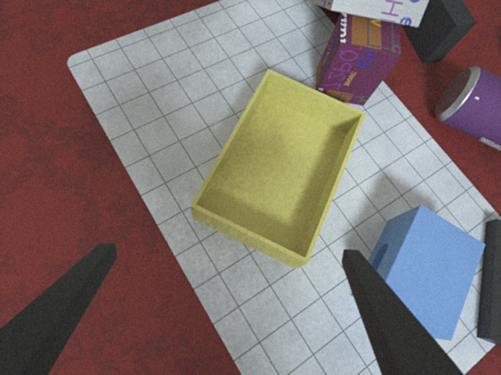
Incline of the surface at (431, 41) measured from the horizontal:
90 deg
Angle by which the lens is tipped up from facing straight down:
21 deg
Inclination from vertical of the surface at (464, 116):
11 deg
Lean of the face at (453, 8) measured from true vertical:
90 deg
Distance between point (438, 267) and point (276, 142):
15.4cm
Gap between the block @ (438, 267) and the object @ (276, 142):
4.7cm
